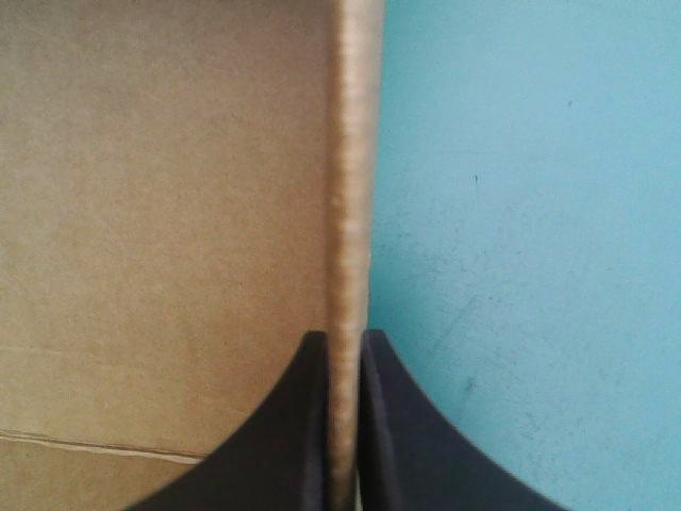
From the camera's point of view, is pixel (625, 312) more than 70 cm away? -> no
Would you say pixel (618, 482) or pixel (673, 69) is farther from the camera? -> From the camera's viewpoint, the farther of pixel (618, 482) and pixel (673, 69) is pixel (673, 69).
What's the camera's distance to pixel (288, 479), in cm? -> The range from the camera to pixel (288, 479) is 6.5 cm.
